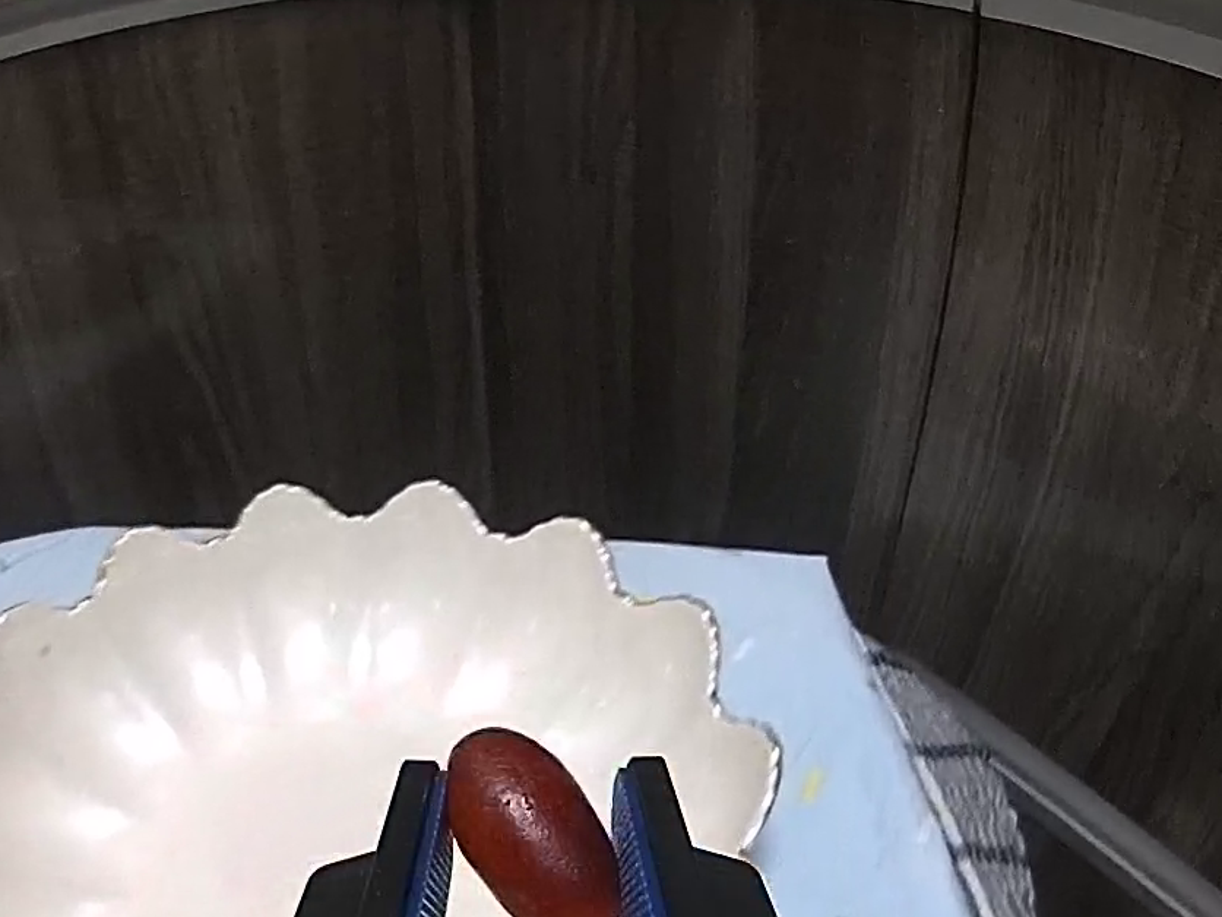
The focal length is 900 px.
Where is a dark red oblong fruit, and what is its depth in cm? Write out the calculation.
Pixel: (519, 819)
Edge pixels: (480, 875), (587, 798)
Apparent size = sqrt((587 - 480)**2 + (875 - 798)**2) = 132 px
True size ~ 1.6 cm
Depth = focal length * true size / apparent size = 900 * 1.6 / 132 = 10.9 cm
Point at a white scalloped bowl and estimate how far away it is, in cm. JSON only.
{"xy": [170, 746], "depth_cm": 32.8}
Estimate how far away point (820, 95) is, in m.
0.344
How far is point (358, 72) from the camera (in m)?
0.522
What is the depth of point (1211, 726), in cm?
28.3
